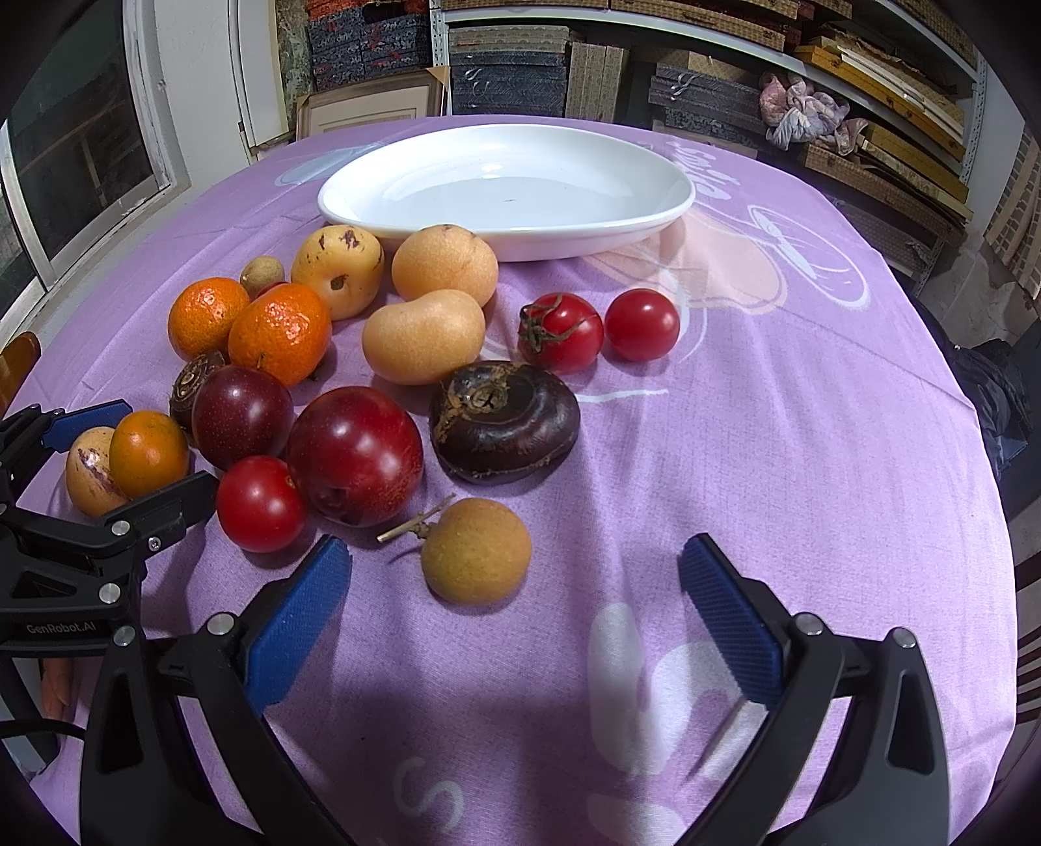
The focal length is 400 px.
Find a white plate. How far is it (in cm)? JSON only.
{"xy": [544, 192], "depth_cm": 25.8}
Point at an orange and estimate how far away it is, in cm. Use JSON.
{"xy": [280, 336], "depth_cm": 13.1}
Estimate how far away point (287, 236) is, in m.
0.250
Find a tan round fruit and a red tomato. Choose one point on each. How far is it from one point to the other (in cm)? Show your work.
Tan round fruit: at (442, 256), depth ≈ 14.7 cm
Red tomato: at (561, 330), depth ≈ 13.8 cm
Offset across the image ≈ 5.6 cm
Depth offset = 14.7 - 13.8 = 0.9 cm
Straight-line distance = sqrt(offset across the image^2 + depth offset^2) = sqrt(5.6^2 + 0.9^2) = 5.7 cm
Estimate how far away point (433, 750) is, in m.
0.080
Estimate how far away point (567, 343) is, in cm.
13.9
